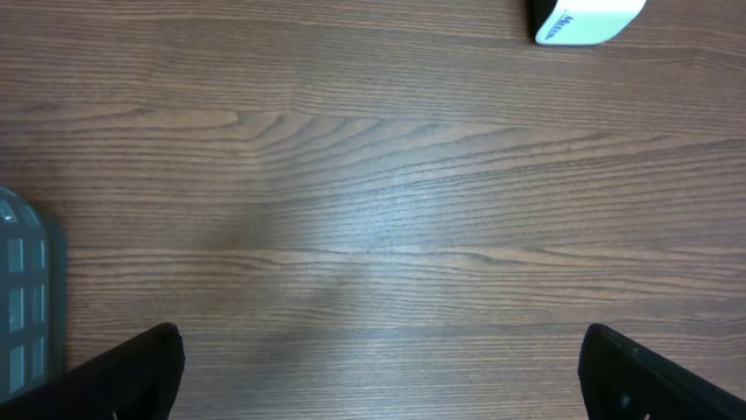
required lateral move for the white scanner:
right
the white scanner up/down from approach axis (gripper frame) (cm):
up by 7.6
